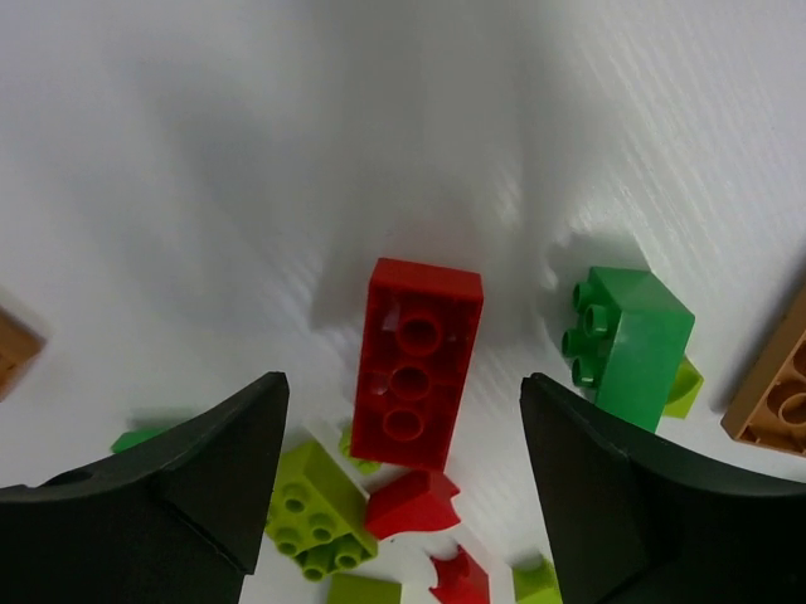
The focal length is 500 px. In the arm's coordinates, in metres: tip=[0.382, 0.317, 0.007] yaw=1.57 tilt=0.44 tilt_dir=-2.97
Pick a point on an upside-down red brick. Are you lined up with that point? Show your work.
Upside-down red brick: at (416, 360)
Where the gripper would land: (403, 378)
Error right in the picture ~ 0.004 m
Error up in the picture ~ 0.006 m
Picture right, in the arm's axes = (cos(yaw), sin(yaw)) = (cos(1.57), sin(1.57)) = (0.001, 1.000)
Picture up, in the arm's axes = (-sin(yaw), cos(yaw)) = (-1.000, 0.001)
Move = error right * picture right + error up * picture up = 0.004 * (0.001, 1.000) + 0.006 * (-1.000, 0.001) = (-0.006, 0.004) m
New position = tip + move = (0.382, 0.317) + (-0.006, 0.004) = (0.376, 0.321) m
Distance to move = sqrt((-0.006)**2 + 0.004**2) = 0.007 m
Lined up (within 0.02 m)? 0.007 < 0.02, so yes
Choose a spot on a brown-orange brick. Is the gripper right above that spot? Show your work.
Brown-orange brick: at (775, 397)
Where the gripper would land: (403, 378)
Error right in the picture ~ 0.118 m
Error up in the picture ~ -0.010 m
Picture right, in the arm's axes = (cos(yaw), sin(yaw)) = (cos(1.57), sin(1.57)) = (0.001, 1.000)
Picture up, in the arm's axes = (-sin(yaw), cos(yaw)) = (-1.000, 0.001)
Move = error right * picture right + error up * picture up = 0.118 * (0.001, 1.000) + (-0.010) * (-1.000, 0.001) = (0.010, 0.118) m
New position = tip + move = (0.382, 0.317) + (0.010, 0.118) = (0.392, 0.435) m
Distance to move = sqrt(0.010**2 + 0.118**2) = 0.118 m
Lined up (within 0.02 m)? 0.118 >= 0.02, so no
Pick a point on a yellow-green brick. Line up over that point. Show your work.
Yellow-green brick: at (316, 514)
Where the gripper would land: (403, 378)
Error right in the picture ~ -0.032 m
Error up in the picture ~ -0.061 m
Picture right, in the arm's axes = (cos(yaw), sin(yaw)) = (cos(1.57), sin(1.57)) = (0.001, 1.000)
Picture up, in the arm's axes = (-sin(yaw), cos(yaw)) = (-1.000, 0.001)
Move = error right * picture right + error up * picture up = -0.032 * (0.001, 1.000) + (-0.061) * (-1.000, 0.001) = (0.061, -0.032) m
New position = tip + move = (0.382, 0.317) + (0.061, -0.032) = (0.443, 0.285) m
Distance to move = sqrt(0.061**2 + (-0.032)**2) = 0.069 m
Lined up already (within 0.02 m)? 0.069 >= 0.02, so no
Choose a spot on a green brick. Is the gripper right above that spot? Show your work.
Green brick: at (630, 341)
Where the gripper would land: (403, 378)
Error right in the picture ~ 0.060 m
Error up in the picture ~ 0.020 m
Picture right, in the arm's axes = (cos(yaw), sin(yaw)) = (cos(1.57), sin(1.57)) = (0.001, 1.000)
Picture up, in the arm's axes = (-sin(yaw), cos(yaw)) = (-1.000, 0.001)
Move = error right * picture right + error up * picture up = 0.060 * (0.001, 1.000) + 0.020 * (-1.000, 0.001) = (-0.020, 0.060) m
New position = tip + move = (0.382, 0.317) + (-0.020, 0.060) = (0.362, 0.377) m
Distance to move = sqrt((-0.020)**2 + 0.060**2) = 0.063 m
Lined up (within 0.02 m)? 0.063 >= 0.02, so no
